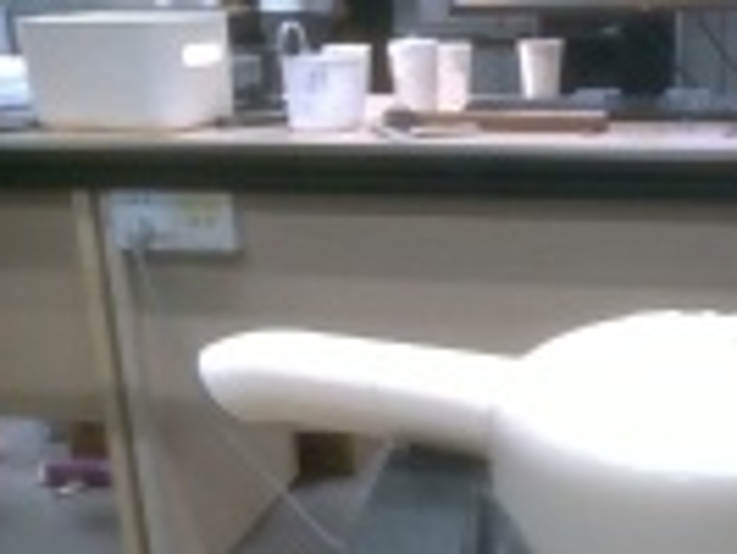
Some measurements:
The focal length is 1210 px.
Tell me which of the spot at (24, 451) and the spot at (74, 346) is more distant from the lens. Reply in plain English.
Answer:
In terms of distance to the camera, between the spot at (24, 451) and the spot at (74, 346) the larger belongs to the spot at (24, 451).
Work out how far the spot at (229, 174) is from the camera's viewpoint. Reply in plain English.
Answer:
The spot at (229, 174) appears at a camera distance of 1.18m.
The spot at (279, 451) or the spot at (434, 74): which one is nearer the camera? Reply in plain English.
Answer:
In the comparison between the spot at (279, 451) and the spot at (434, 74), the closer to the camera is the spot at (434, 74).
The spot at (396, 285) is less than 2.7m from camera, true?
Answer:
yep
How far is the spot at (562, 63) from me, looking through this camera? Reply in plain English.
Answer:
From the lens, the spot at (562, 63) is about 2.03m away.
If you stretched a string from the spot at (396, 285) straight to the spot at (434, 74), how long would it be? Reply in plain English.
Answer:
Going straight from the spot at (396, 285) to the spot at (434, 74) covers 0.39m.
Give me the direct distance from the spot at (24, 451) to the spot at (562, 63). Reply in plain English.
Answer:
Measured point to point, the spot at (24, 451) and the spot at (562, 63) are 1.31m apart.
